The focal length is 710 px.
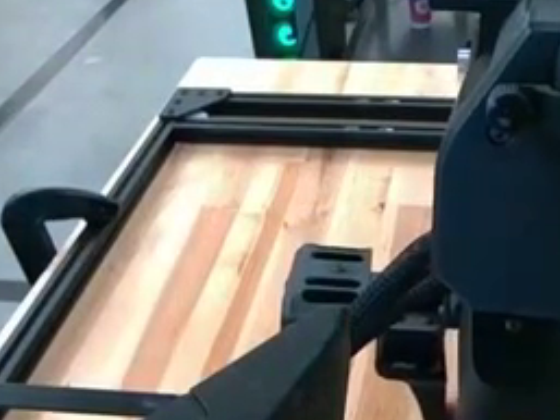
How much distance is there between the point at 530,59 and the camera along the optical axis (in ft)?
0.495

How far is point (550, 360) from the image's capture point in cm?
20.5

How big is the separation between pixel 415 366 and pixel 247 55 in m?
2.745

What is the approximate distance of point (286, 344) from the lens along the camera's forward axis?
91 mm

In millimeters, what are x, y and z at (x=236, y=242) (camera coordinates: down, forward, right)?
(29, 642, -35)

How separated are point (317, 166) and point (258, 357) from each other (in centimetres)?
63.7

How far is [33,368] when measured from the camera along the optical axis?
56.5cm

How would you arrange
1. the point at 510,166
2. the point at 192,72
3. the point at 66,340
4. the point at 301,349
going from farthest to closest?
the point at 192,72
the point at 66,340
the point at 510,166
the point at 301,349

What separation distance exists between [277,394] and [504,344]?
151mm

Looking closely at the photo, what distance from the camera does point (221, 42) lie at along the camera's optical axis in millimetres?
3050

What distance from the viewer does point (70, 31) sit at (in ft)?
10.814

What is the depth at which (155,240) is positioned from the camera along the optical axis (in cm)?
66.2

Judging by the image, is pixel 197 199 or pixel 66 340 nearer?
pixel 66 340

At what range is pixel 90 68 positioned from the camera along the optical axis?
300.0 centimetres

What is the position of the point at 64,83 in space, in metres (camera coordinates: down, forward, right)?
(-0.479, 2.921, -0.790)

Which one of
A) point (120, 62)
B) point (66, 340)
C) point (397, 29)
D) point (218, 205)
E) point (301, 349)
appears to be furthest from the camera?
point (120, 62)

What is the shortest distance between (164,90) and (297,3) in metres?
0.977

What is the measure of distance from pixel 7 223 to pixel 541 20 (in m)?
0.604

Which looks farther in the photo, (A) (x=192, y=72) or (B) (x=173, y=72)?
(B) (x=173, y=72)

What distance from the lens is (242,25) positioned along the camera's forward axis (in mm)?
3171

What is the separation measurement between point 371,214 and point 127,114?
2.123 m

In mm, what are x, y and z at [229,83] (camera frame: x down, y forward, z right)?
(-148, 862, -54)

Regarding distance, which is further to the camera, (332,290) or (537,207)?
(332,290)
